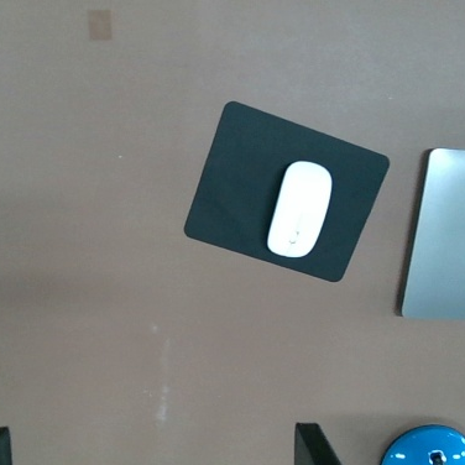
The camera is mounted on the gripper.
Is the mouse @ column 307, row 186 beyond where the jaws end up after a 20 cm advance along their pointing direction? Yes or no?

Yes.

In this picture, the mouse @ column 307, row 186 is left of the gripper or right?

Right.

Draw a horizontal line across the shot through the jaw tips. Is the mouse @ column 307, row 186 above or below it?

Above.

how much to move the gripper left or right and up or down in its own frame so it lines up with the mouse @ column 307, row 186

14.8 cm to the right; 10.4 cm up.

